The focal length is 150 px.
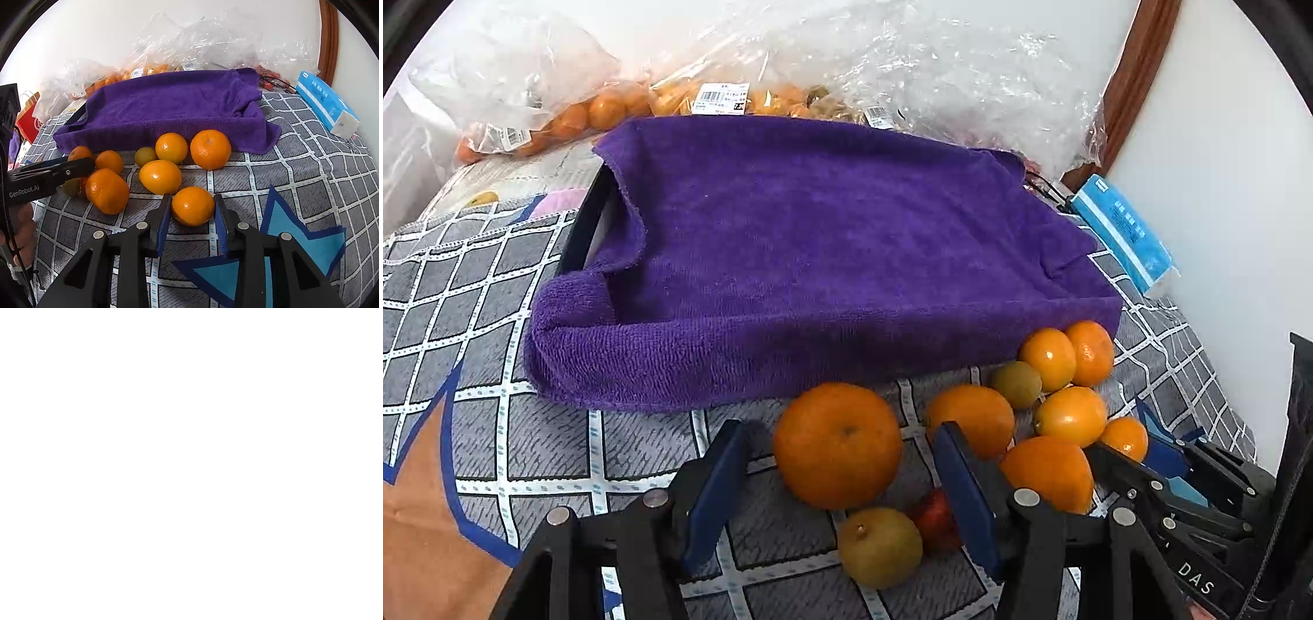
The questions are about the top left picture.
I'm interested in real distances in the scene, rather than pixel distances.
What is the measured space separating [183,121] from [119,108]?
0.183 metres

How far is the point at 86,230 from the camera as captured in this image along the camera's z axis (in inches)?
4.06

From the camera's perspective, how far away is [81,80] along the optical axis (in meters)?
0.296

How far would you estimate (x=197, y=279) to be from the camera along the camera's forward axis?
3.06 inches

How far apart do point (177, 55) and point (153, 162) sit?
1.183 ft

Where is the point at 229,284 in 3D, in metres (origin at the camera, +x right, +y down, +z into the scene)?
(0.026, 0.086, 0.073)

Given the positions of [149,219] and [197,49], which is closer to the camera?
[149,219]

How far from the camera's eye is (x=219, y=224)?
86mm

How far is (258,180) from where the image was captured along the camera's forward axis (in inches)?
5.20

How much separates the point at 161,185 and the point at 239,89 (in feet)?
0.635

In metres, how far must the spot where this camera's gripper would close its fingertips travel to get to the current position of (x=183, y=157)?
0.044

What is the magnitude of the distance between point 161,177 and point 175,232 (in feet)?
0.154

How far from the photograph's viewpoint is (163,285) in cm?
7.5

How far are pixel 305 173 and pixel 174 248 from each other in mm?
147

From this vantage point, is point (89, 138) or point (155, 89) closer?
point (89, 138)

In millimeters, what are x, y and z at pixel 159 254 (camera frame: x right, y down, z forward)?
(-17, 48, 63)

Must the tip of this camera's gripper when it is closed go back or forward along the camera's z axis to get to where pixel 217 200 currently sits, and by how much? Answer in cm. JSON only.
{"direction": "back", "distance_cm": 2.5}

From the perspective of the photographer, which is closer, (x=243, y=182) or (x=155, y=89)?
(x=243, y=182)

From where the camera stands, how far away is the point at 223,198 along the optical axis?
12.5 centimetres

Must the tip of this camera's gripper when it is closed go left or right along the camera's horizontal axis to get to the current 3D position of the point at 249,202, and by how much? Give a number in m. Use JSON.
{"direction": "right", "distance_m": 0.050}

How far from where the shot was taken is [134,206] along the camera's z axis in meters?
0.125

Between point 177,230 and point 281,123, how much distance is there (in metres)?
0.191

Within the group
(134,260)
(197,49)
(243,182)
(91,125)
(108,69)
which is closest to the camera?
(134,260)

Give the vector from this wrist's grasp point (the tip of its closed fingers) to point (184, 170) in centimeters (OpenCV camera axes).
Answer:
(-0.9, -2.7, 1.9)

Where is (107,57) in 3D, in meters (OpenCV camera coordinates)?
(-0.321, -0.393, 0.381)

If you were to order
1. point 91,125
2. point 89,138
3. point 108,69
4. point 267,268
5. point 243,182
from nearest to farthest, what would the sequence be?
point 267,268 → point 243,182 → point 89,138 → point 91,125 → point 108,69

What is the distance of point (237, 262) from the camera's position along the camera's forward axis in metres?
0.085
